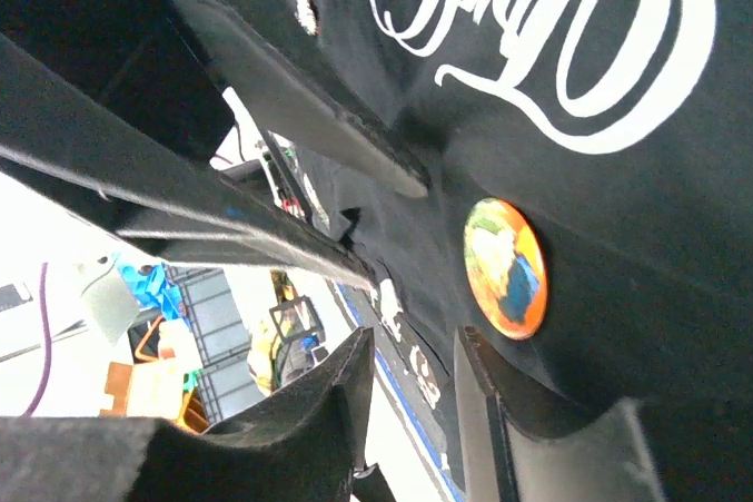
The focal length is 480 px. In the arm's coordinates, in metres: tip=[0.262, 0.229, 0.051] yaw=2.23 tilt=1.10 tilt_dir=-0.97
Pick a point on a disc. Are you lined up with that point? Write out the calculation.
Disc: at (503, 249)
Going straight down, the gripper lands at: (493, 299)
Error right in the picture ~ -0.001 m
Error up in the picture ~ 0.022 m
Picture right, in the arm's axes = (cos(yaw), sin(yaw)) = (cos(2.23), sin(2.23)) = (-0.612, 0.790)
Picture up, in the arm's axes = (-sin(yaw), cos(yaw)) = (-0.790, -0.612)
Move = error right * picture right + error up * picture up = -0.001 * (-0.612, 0.790) + 0.022 * (-0.790, -0.612) = (-0.017, -0.014) m
Goal = tip + move = (0.262, 0.229) + (-0.017, -0.014) = (0.245, 0.215) m
Distance to move = sqrt((-0.017)**2 + (-0.014)**2) = 0.022 m
Lined up (within 0.02 m)? 0.022 >= 0.02, so no
